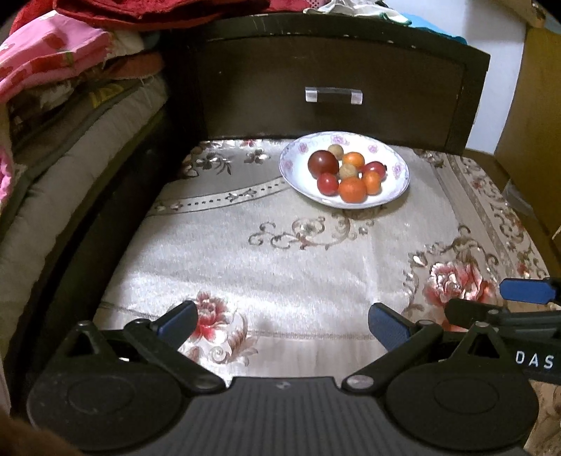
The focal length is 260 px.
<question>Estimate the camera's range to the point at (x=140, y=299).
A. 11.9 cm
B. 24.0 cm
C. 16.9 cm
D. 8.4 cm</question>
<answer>B</answer>
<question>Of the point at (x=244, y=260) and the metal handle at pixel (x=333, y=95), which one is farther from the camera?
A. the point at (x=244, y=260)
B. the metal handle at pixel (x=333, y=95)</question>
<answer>B</answer>
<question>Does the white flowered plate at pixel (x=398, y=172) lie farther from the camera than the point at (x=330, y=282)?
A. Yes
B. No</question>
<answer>A</answer>
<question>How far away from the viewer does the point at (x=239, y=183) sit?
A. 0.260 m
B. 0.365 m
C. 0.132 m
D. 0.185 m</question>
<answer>B</answer>
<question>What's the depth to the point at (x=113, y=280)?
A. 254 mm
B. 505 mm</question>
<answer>A</answer>
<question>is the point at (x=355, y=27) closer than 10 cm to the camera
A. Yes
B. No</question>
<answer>B</answer>
